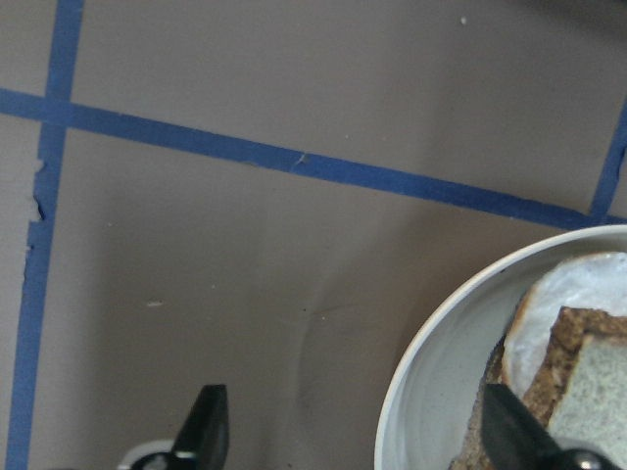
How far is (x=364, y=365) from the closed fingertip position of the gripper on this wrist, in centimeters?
5.8

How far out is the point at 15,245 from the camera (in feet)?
0.628

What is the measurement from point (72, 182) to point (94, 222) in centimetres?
1.9

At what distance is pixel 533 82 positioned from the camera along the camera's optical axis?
0.196m

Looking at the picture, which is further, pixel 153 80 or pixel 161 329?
pixel 161 329

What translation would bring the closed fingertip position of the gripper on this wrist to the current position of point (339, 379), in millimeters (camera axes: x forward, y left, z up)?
(57, 1, -11)

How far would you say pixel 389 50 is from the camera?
18.8cm

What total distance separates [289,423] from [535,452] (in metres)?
0.133

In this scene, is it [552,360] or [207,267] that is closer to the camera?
[552,360]

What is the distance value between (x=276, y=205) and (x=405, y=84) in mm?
74

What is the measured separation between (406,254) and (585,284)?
0.074m

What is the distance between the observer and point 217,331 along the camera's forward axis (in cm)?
20.7

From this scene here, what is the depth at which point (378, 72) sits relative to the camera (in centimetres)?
18.9

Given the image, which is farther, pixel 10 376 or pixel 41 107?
pixel 10 376

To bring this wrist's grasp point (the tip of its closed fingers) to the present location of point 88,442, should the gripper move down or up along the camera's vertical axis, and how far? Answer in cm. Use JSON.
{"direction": "down", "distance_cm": 3.9}

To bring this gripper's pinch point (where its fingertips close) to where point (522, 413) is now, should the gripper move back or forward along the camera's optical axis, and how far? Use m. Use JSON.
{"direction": "back", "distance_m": 0.034}

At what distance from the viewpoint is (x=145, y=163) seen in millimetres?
189

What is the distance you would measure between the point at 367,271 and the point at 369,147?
0.056 meters

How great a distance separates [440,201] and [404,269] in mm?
35

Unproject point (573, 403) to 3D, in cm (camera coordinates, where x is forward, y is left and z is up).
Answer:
(17.0, -9.6, -6.3)

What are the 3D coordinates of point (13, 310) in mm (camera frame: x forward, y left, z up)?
(197, 132, -32)

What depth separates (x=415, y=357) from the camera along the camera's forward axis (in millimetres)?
192

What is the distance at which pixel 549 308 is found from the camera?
0.622 ft

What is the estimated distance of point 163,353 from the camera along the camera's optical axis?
0.207 meters

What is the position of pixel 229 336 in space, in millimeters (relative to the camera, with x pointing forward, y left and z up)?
(208, 40, -46)
